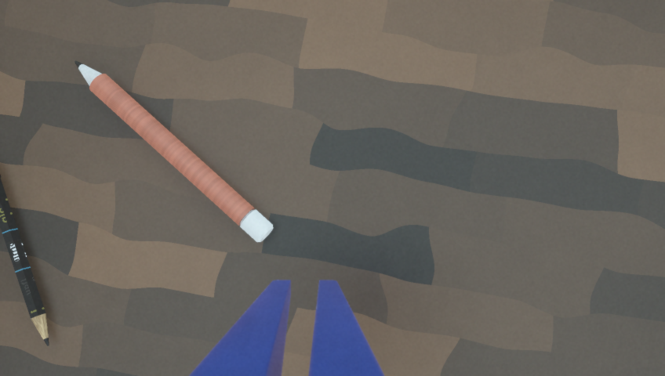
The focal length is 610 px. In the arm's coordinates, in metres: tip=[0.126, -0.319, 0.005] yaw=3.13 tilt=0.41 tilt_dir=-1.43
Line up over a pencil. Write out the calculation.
Pencil: at (22, 266)
Going straight down, the gripper lands at: (333, 267)
Error right in the image ~ -0.142 m
Error up in the image ~ -0.001 m
Image right, in the arm's axes = (cos(yaw), sin(yaw)) = (cos(3.13), sin(3.13)) = (-1.000, 0.012)
Image up, in the arm's axes = (-sin(yaw), cos(yaw)) = (-0.012, -1.000)
Move = error right * image right + error up * image up = -0.142 * (-1.000, 0.012) + (-0.001) * (-0.012, -1.000) = (0.142, -0.001) m
Goal = tip + move = (0.126, -0.319) + (0.142, -0.001) = (0.268, -0.320) m
Length of the move = sqrt(0.142**2 + (-0.001)**2) = 0.142 m
Lined up before moving (within 0.02 m)? 0.142 >= 0.02, so no
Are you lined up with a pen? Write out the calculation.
Pen: at (177, 153)
Going straight down, the gripper lands at: (333, 267)
Error right in the image ~ -0.070 m
Error up in the image ~ 0.050 m
Image right, in the arm's axes = (cos(yaw), sin(yaw)) = (cos(3.13), sin(3.13)) = (-1.000, 0.012)
Image up, in the arm's axes = (-sin(yaw), cos(yaw)) = (-0.012, -1.000)
Move = error right * image right + error up * image up = -0.070 * (-1.000, 0.012) + 0.050 * (-0.012, -1.000) = (0.069, -0.051) m
Goal = tip + move = (0.126, -0.319) + (0.069, -0.051) = (0.195, -0.370) m
Length of the move = sqrt(0.069**2 + (-0.051)**2) = 0.086 m
Lined up (within 0.02 m)? 0.086 >= 0.02, so no
